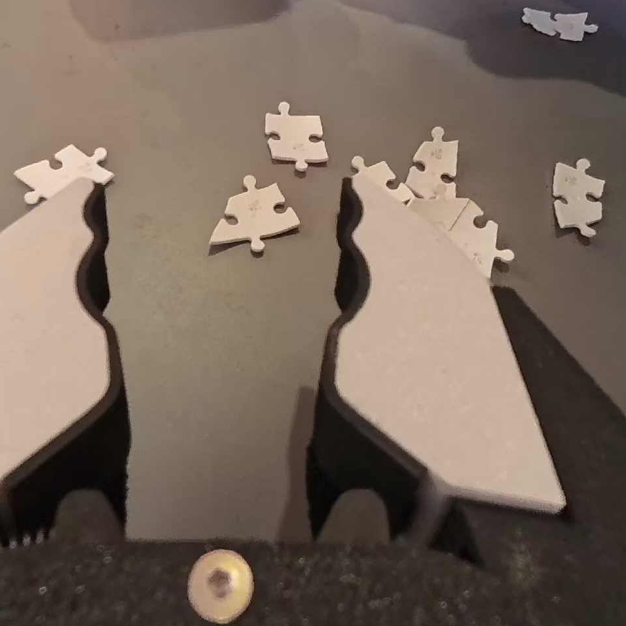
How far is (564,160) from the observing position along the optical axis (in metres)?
0.277

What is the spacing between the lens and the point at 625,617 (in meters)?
0.062

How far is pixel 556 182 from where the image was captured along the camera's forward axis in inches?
10.47

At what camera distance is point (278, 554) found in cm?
5.7

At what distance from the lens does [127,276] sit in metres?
0.197

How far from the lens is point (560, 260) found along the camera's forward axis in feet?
0.823

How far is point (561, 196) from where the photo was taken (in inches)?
10.38

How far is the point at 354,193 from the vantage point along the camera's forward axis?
0.385 feet

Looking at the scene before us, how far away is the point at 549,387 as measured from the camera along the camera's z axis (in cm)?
8.2
